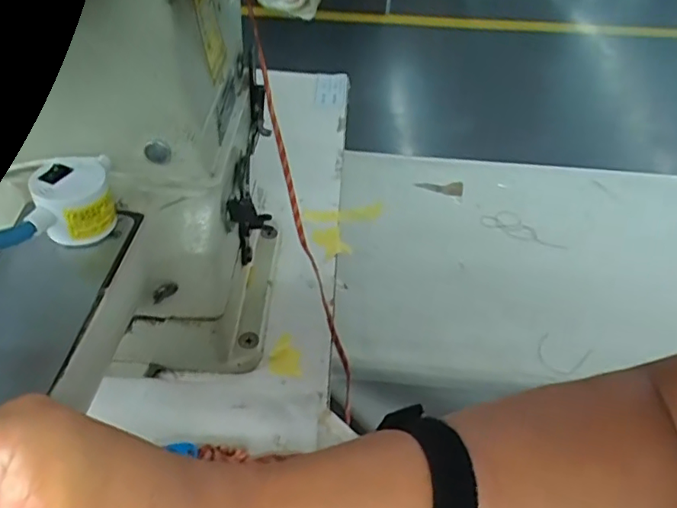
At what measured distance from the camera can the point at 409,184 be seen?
0.909 metres

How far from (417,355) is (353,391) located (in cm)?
9.3

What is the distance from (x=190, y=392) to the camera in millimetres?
394

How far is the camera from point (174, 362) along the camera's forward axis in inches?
16.57

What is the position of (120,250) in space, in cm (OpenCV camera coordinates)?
(-11.2, -0.2, 29.4)

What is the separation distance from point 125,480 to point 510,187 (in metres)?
0.810

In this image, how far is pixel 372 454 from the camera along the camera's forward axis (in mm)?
230

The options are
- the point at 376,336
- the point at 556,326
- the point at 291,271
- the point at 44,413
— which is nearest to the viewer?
the point at 44,413

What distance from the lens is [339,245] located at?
0.534 m

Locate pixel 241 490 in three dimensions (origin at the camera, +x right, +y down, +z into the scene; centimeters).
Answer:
(-3.4, 8.2, 19.8)

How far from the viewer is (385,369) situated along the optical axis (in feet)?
2.263

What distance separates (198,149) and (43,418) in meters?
0.184

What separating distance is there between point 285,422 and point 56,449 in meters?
0.212

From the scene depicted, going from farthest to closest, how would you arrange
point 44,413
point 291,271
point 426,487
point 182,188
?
point 291,271 > point 182,188 > point 426,487 > point 44,413

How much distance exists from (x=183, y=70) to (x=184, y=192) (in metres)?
0.071

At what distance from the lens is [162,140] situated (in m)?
0.319

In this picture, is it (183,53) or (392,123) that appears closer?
(183,53)

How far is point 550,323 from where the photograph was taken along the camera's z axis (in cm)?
80.8

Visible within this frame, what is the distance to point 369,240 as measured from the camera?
2.722 ft

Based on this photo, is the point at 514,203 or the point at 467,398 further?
the point at 514,203

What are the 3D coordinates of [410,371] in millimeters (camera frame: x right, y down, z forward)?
(87, 142, 688)

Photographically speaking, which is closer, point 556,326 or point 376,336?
point 376,336

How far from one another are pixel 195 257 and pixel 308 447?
0.463 ft
